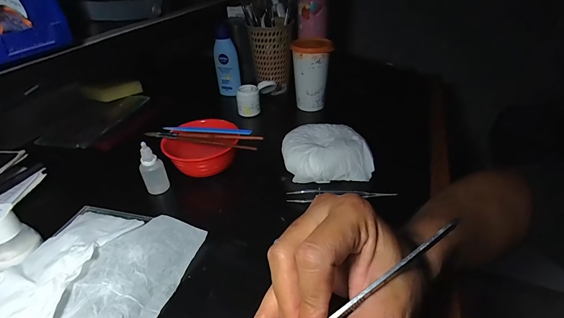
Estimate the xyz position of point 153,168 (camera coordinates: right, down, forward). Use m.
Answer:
(-0.171, 0.013, 0.412)

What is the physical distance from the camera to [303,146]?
44.3cm

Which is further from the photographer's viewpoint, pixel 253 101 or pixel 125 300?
pixel 253 101

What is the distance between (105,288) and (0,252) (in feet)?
0.49

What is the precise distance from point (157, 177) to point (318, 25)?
1.427ft

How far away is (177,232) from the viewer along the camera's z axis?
35.0 cm

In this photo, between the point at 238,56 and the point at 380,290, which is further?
the point at 238,56

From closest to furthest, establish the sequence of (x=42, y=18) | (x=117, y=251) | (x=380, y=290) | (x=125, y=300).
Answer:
(x=380, y=290) → (x=125, y=300) → (x=117, y=251) → (x=42, y=18)

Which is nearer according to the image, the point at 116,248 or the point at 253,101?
the point at 116,248

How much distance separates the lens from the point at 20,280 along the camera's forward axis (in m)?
0.29

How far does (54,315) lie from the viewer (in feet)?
0.89

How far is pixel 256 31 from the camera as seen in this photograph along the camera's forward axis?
60.1 cm

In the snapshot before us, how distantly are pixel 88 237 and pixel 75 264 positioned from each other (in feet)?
0.13

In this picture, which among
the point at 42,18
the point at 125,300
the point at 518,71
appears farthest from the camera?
the point at 518,71

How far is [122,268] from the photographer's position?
1.016ft

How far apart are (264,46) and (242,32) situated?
0.08 meters

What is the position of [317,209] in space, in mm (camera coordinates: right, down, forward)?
(23, 33, 203)

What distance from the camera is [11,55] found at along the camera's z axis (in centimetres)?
32.1

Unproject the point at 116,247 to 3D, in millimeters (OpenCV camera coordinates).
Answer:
(-174, 93, 326)

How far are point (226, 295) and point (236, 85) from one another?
18.49 inches

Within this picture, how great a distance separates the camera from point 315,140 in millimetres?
462

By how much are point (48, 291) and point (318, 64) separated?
0.48 metres

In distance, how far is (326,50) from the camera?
1.796 ft
